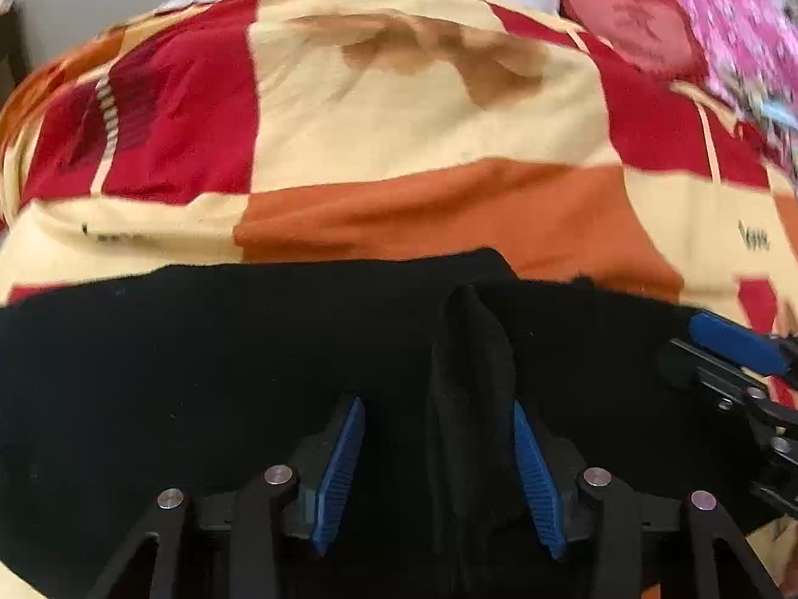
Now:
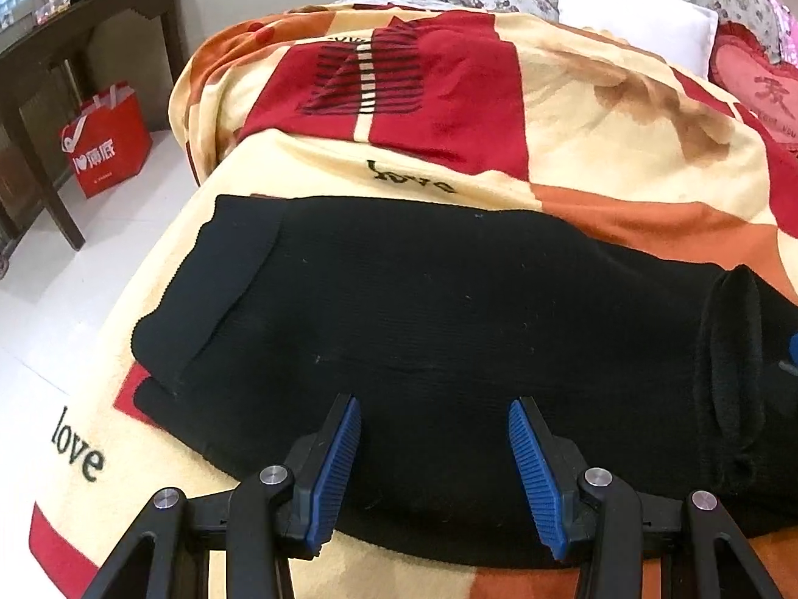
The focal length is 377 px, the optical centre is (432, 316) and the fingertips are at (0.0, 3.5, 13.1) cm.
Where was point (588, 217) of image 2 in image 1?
[298, 226]
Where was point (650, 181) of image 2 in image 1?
[421, 145]
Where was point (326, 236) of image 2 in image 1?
[23, 345]
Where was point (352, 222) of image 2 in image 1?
[37, 323]
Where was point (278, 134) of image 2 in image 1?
[36, 208]
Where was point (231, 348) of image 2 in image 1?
out of view
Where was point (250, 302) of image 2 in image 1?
out of view
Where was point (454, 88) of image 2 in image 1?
[182, 100]
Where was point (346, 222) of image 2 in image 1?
[34, 324]
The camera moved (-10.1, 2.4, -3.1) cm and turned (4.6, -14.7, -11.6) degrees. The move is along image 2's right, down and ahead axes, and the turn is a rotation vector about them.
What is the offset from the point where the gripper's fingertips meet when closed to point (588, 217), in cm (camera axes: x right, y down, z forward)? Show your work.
Same point in image 1: (298, 226)
Lens distortion: too large to triangulate
Depth: about 20.4 cm
Right of the camera: about 9.2 cm
Down from the camera: about -5.8 cm
From the fingertips = (right, down, depth) - fingertips = (9.2, -5.8, 20.4) - (0.0, 3.5, 13.1) = (9.2, -9.3, 7.3) cm
Would closing now pinch that exact spot? no
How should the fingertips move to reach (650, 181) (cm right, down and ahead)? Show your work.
Same point in image 1: (421, 145)
Lens distortion: too large to triangulate
Depth: about 24.1 cm
Right of the camera: about 16.7 cm
Down from the camera: about -10.3 cm
From the fingertips = (right, down, depth) - fingertips = (16.7, -10.3, 24.1) - (0.0, 3.5, 13.1) = (16.7, -13.8, 11.0) cm
Would closing now pinch that exact spot? no
